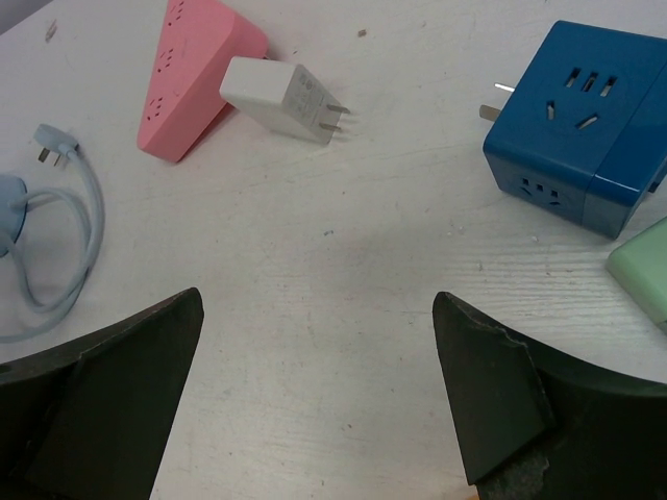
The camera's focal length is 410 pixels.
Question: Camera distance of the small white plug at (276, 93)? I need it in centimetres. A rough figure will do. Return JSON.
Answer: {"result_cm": 23}

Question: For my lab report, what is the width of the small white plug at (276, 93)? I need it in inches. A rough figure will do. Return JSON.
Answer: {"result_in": 3}

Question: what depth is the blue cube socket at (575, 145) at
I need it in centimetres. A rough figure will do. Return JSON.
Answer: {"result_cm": 15}

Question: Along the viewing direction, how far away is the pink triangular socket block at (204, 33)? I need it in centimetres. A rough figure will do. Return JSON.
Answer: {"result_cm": 29}

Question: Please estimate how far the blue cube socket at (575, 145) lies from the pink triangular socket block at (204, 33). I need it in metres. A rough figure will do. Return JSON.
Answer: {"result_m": 0.26}

